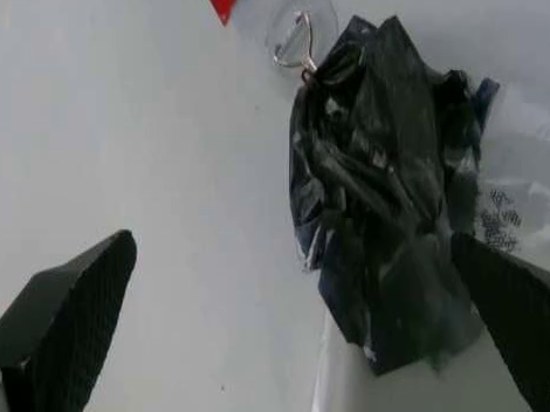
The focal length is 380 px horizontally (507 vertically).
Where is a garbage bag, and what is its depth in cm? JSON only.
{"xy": [386, 128], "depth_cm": 13.6}
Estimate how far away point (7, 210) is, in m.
0.344
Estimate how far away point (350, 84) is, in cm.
14.9
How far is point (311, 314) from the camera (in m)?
0.196
